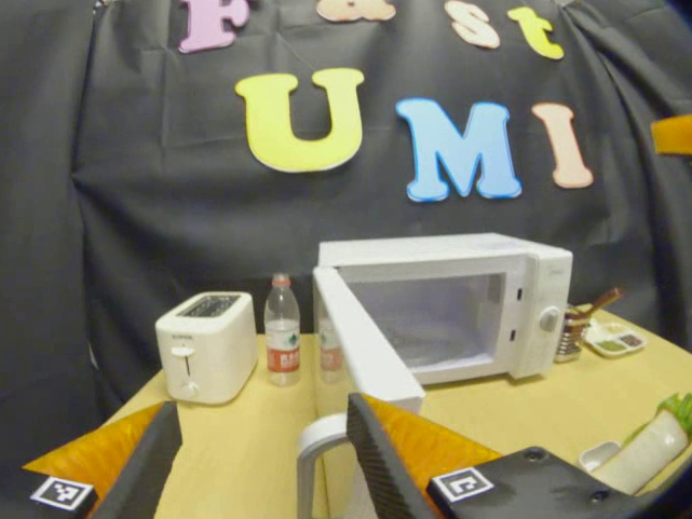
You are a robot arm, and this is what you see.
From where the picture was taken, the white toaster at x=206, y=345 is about 50.6 centimeters away.
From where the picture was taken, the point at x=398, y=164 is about 90.7 centimeters away.
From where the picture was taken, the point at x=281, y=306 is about 63.3 centimeters away.
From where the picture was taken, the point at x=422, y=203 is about 92.5 centimeters away.
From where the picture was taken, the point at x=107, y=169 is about 75.6 centimeters away.
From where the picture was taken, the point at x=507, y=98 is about 93.0 centimeters away.
